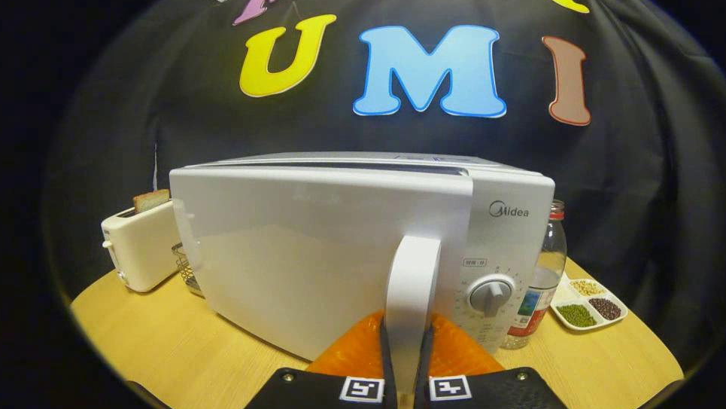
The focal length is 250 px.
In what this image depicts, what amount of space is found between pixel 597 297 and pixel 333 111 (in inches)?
28.45

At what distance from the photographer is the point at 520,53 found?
0.39 metres

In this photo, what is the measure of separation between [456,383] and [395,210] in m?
0.09

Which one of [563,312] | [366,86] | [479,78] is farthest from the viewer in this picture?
[366,86]

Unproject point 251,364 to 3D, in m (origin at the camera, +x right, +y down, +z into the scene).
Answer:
(-0.148, 0.213, 0.214)

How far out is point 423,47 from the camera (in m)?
0.46

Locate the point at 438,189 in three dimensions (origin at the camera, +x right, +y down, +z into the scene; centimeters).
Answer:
(3.4, -0.8, 10.8)

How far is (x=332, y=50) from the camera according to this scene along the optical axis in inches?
20.71

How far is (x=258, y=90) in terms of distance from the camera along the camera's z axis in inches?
23.40

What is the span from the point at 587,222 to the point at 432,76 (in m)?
0.56

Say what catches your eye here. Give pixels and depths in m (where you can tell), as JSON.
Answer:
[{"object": "white vertical door handle", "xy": [412, 282], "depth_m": 0.098}, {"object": "white toaster", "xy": [141, 244]}, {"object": "wire basket", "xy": [185, 267]}, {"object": "round wooden table", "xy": [166, 342]}, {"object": "clear bottle", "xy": [544, 275]}, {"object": "white microwave", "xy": [309, 251], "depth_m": 0.139}]

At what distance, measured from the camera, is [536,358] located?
187 millimetres

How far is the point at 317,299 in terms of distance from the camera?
0.488 feet

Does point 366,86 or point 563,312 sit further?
point 366,86

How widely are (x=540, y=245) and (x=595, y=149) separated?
0.51 meters

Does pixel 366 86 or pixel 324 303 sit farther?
pixel 366 86

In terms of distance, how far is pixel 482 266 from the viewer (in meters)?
0.17

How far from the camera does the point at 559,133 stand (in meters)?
0.41
